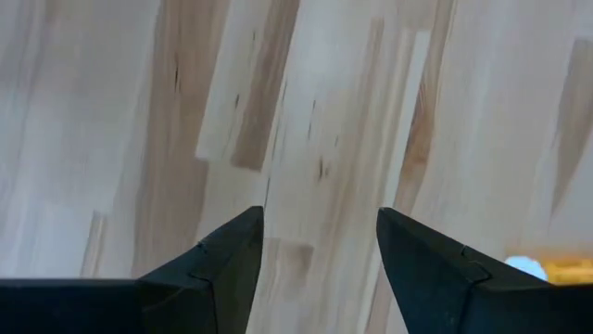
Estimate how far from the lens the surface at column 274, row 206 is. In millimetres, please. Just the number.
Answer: 200
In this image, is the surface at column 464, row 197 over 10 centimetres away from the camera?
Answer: Yep.
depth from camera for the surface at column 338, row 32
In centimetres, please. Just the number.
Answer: 19.9
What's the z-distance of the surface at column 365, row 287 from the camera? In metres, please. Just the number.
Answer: 0.202
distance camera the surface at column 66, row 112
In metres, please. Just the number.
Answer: 0.196
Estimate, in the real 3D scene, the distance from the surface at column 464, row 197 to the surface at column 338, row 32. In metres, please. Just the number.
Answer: 0.140
